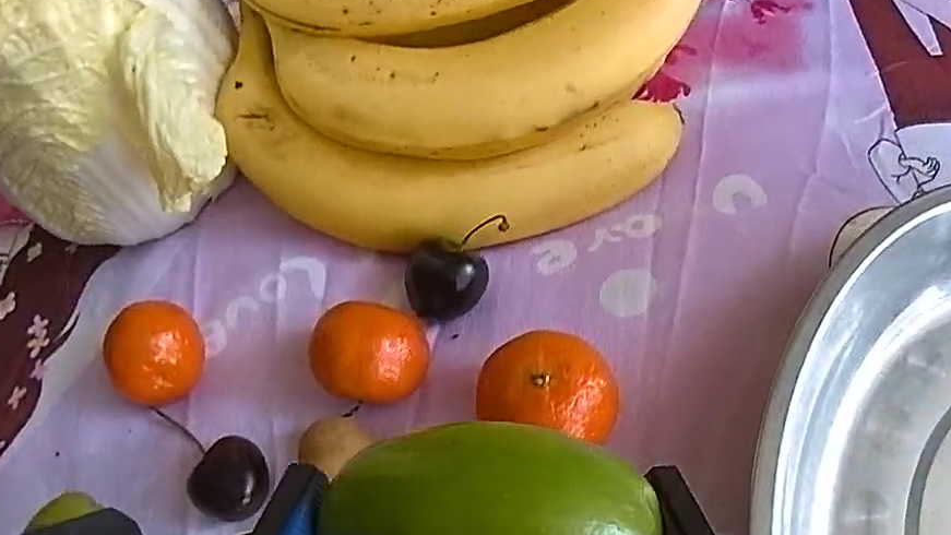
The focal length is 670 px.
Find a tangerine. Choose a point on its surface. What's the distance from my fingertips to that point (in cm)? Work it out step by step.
Where the fingertips would meet: at (480, 484), depth: about 12.9 cm
Tangerine: at (545, 376), depth: about 19.6 cm
Ahead = object depth - fingertip depth = 19.6 - 12.9 = 6.7 cm
Right of the fingertips: about 2.0 cm
Down from the fingertips: about -1.4 cm
Straight-line distance = sqrt(ahead^2 + right^2 + down^2) = sqrt(6.7^2 + 2.0^2 + (-1.4)^2) = 7.1 cm
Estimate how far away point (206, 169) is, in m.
0.20
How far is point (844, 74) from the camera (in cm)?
28.1
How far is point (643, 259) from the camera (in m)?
0.25
